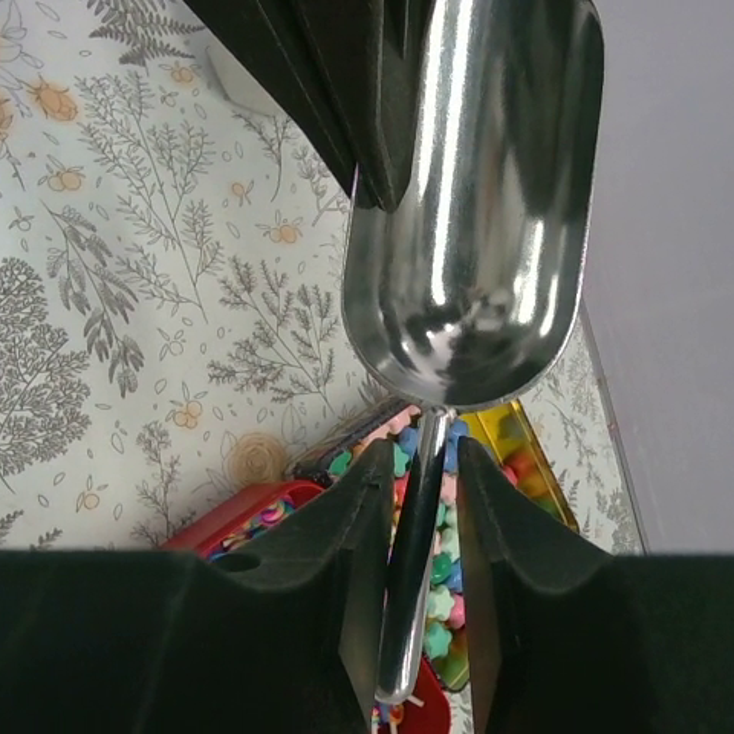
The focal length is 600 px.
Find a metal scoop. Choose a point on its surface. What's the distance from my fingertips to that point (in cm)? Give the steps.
Where the fingertips would meet: at (424, 451), depth ~ 14.9 cm
Metal scoop: at (462, 279), depth ~ 14.7 cm
Ahead = object depth - fingertip depth = 14.7 - 14.9 = -0.2 cm
Right of the fingertips ~ 0.9 cm
Down from the fingertips ~ -4.2 cm
Straight-line distance = sqrt(ahead**2 + right**2 + down**2) = sqrt((-0.2)**2 + 0.9**2 + (-4.2)**2) = 4.3 cm
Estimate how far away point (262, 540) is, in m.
0.09
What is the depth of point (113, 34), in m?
0.36
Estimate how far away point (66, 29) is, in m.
0.34
